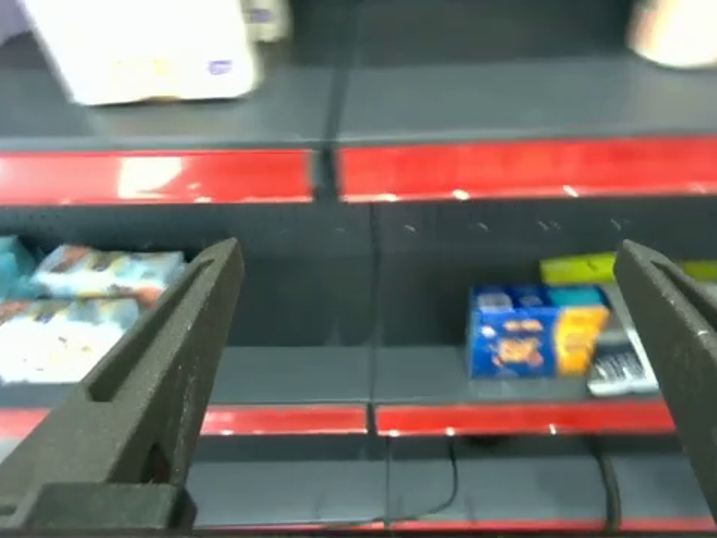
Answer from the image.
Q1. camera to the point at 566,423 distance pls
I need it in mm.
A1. 659

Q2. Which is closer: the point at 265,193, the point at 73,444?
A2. point at 73,444

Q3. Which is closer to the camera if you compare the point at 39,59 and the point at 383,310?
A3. point at 39,59

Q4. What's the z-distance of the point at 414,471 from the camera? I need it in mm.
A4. 970

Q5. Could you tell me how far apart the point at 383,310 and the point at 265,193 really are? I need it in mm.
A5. 433

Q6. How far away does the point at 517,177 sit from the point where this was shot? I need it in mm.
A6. 362

